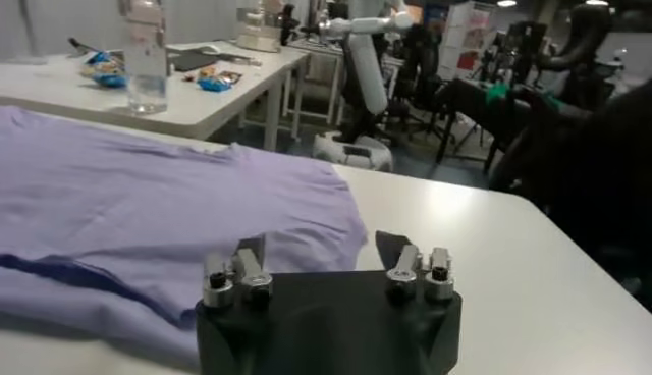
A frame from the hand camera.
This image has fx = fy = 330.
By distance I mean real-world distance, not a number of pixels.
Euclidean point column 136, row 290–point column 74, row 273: 5.7 cm
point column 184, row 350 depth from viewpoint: 23.7 cm
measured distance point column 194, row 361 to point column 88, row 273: 12.7 cm
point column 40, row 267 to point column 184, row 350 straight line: 15.0 cm
